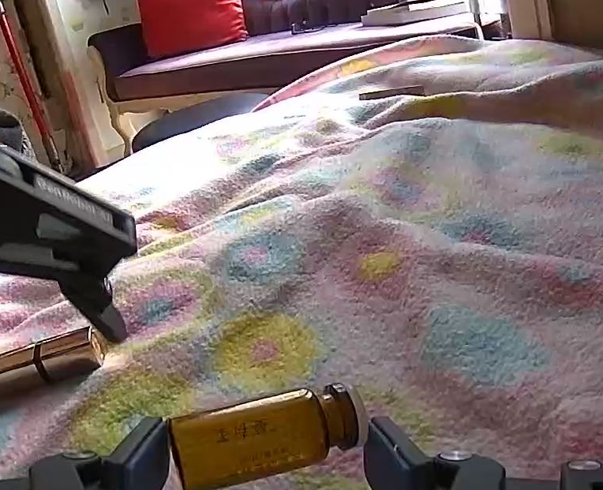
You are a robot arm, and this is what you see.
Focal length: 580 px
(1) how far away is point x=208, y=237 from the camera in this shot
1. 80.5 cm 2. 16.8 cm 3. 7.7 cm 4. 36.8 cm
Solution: 4.
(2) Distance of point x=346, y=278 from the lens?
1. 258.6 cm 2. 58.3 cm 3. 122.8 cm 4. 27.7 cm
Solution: 4.
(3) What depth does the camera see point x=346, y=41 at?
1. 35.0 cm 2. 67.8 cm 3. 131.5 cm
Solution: 3.
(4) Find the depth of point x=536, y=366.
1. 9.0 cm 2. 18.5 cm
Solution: 2.
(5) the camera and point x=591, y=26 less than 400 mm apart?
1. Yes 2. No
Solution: 2.
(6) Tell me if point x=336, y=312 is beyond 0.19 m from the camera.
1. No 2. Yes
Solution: 2.
